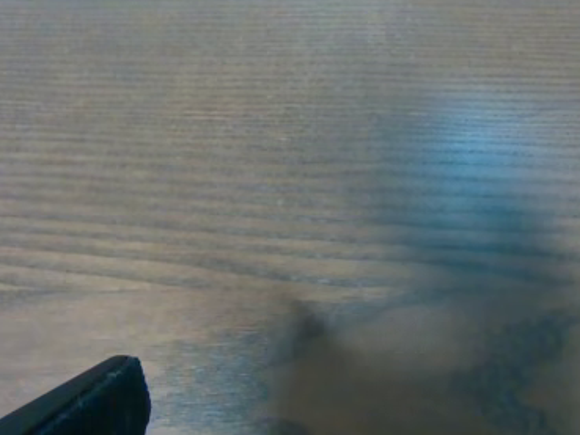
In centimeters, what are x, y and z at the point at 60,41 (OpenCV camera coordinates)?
(-10.9, -8.5, 26.2)

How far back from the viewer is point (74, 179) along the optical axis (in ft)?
0.73

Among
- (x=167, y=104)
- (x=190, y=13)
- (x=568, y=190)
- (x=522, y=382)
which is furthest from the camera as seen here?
(x=190, y=13)

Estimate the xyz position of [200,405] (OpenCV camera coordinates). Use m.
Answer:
(-0.028, 0.061, 0.175)

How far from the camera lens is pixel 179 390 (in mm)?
179

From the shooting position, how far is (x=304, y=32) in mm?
242

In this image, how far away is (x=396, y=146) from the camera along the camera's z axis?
206mm

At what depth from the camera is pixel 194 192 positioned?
0.21 m

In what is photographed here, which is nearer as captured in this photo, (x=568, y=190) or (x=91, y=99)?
(x=568, y=190)

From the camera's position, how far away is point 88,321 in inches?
7.70

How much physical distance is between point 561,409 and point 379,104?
13.6 centimetres

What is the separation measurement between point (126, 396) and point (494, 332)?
12.1 cm

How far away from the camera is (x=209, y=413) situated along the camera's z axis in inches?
6.85

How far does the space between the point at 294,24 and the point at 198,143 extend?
0.254 ft

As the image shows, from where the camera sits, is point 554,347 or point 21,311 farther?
point 21,311

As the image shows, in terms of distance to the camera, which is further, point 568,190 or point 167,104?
point 167,104

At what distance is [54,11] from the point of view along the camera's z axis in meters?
0.27

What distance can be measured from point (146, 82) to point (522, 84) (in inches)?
6.65

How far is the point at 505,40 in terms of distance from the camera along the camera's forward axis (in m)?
0.22

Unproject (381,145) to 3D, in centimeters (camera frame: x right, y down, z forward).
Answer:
(3.8, -3.0, 20.7)

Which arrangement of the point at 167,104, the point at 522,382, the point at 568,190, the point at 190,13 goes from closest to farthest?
the point at 522,382, the point at 568,190, the point at 167,104, the point at 190,13

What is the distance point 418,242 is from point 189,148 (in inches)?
4.08

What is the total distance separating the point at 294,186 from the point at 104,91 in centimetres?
10.3
